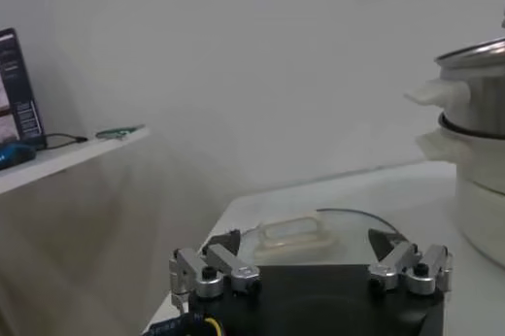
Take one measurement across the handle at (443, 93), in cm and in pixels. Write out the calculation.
Actual size ≈ 5.8 cm
Opposite edges: (413, 90), (470, 96)
Apparent size = √((470 − 413)² + (96 − 90)²) = 57 px
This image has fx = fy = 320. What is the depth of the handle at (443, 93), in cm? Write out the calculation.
Distance = focal length × actual size ÷ apparent size = 320 × 5.8 ÷ 57 = 32.6 cm
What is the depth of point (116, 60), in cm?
70.3
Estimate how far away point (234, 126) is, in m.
0.71
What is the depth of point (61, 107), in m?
0.75
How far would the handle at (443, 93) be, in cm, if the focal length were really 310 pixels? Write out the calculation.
Distance = focal length × actual size ÷ apparent size = 310 × 5.8 ÷ 57 = 31.5 cm
